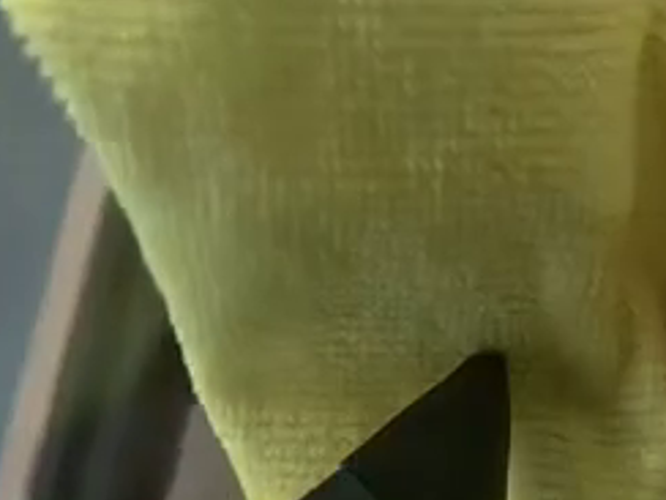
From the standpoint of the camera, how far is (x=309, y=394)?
11.2cm

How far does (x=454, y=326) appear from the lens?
103 millimetres

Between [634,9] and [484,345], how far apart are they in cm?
4.1

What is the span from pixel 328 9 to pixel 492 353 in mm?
42

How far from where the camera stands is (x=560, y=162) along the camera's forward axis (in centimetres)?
9.2

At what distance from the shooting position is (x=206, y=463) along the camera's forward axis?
0.19 metres

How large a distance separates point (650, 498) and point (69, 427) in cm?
13.4

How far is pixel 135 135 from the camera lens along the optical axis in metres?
0.10

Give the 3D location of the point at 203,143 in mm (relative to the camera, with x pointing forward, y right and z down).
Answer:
(102, -13, -12)

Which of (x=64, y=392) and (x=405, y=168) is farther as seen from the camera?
(x=64, y=392)

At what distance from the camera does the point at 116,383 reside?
7.69 inches

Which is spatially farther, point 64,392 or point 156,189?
point 64,392

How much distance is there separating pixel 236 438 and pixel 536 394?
4.0 centimetres

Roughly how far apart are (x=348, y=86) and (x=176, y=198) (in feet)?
0.08

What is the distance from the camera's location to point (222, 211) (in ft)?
0.34

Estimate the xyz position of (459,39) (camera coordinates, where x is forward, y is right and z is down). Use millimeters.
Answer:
(90, 13, -22)

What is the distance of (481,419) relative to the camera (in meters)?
0.09

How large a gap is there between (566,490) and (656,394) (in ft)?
0.05

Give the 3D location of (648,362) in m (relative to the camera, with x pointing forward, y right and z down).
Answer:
(0.096, 0.036, 0.013)

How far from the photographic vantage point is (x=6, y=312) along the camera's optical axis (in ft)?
4.48
